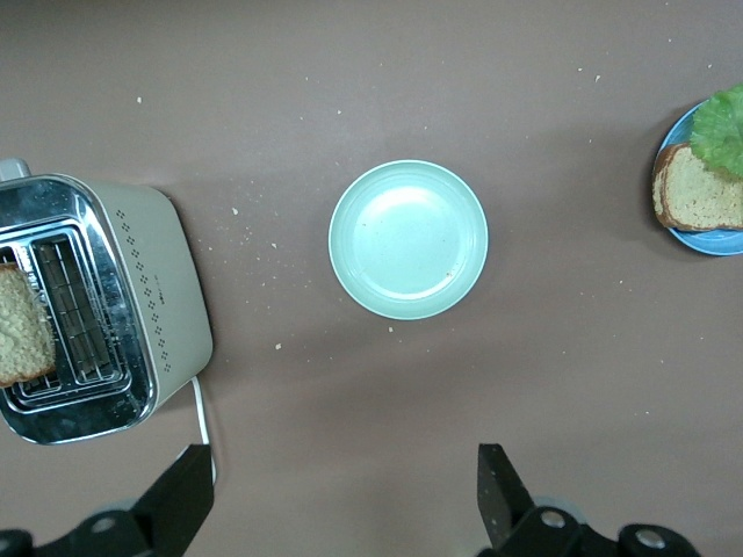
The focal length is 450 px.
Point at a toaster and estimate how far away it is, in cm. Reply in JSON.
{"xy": [99, 248], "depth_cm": 40.0}
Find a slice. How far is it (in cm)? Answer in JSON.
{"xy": [694, 197], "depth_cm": 54.0}
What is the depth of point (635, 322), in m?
0.60
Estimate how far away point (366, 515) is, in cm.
63.7
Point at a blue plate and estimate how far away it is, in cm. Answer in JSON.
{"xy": [715, 243], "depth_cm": 56.7}
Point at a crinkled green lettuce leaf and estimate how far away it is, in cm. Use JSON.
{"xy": [715, 139], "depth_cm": 53.4}
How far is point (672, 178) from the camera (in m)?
0.53
